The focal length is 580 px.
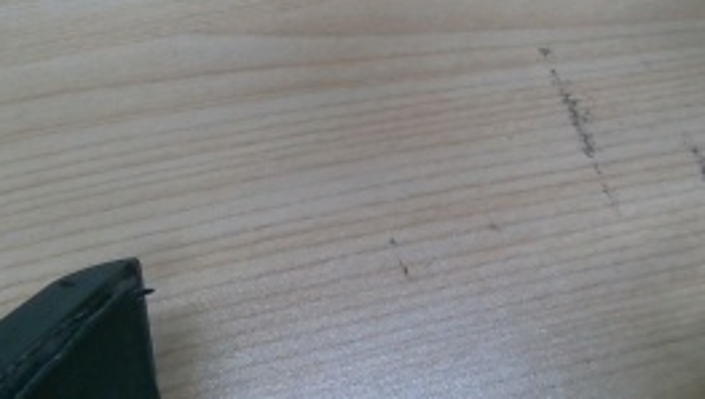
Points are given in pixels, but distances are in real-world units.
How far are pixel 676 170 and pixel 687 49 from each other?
0.04 metres

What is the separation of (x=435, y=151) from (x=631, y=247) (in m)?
0.05

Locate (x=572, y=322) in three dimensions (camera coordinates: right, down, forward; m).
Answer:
(0.045, 0.025, 0.114)

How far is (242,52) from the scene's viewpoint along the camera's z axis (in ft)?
0.52

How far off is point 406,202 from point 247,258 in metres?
0.04

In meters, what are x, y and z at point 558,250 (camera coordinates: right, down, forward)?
(0.044, 0.011, 0.123)

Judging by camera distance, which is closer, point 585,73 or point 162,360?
point 162,360

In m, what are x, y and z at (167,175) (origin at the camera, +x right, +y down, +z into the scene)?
(-0.044, -0.005, 0.141)

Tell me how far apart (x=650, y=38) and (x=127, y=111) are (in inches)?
5.32

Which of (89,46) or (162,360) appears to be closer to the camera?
(162,360)

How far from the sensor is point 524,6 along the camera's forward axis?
0.16 meters

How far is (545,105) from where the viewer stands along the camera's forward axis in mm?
143

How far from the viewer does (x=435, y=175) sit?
0.14 m

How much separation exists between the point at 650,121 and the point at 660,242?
0.107 feet

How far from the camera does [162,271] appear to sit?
0.13 meters

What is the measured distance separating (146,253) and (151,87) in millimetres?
48

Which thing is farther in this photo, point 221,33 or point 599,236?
point 221,33

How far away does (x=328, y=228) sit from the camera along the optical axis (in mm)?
131

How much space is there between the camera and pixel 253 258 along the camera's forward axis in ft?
0.42

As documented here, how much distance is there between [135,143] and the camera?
146 millimetres

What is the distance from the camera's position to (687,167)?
130 mm
